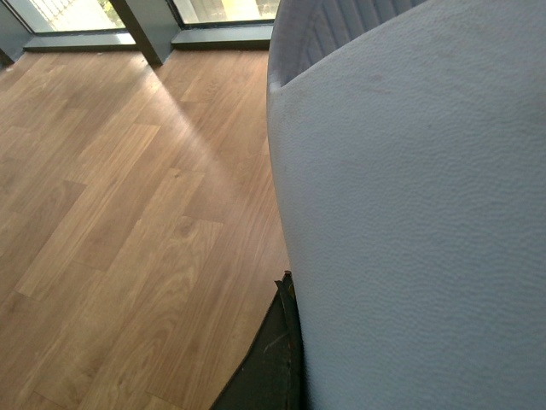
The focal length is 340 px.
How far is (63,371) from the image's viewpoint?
26.18 inches

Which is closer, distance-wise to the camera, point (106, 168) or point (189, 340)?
point (189, 340)

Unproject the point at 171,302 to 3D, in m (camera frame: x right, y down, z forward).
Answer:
(-0.204, 0.189, 0.688)

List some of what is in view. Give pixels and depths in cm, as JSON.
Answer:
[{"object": "wood floor", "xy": [128, 214], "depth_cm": 86.8}]

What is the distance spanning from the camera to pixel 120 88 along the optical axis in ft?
4.10

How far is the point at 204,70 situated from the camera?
1169 millimetres

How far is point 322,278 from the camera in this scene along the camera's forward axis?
71 mm

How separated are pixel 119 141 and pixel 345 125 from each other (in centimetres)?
112.6

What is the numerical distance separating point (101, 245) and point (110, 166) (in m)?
0.28

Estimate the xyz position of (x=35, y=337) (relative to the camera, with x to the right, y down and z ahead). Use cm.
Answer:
(-52.3, 28.2, 74.3)

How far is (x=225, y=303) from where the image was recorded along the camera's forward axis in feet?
2.12

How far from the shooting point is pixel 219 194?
81.9cm

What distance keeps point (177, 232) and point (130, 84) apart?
74.9 cm

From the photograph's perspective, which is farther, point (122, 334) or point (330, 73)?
point (122, 334)

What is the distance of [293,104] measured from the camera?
0.08 metres

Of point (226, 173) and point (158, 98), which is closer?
point (226, 173)

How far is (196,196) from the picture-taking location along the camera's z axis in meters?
0.84

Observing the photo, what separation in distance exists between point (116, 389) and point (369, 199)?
0.70 meters
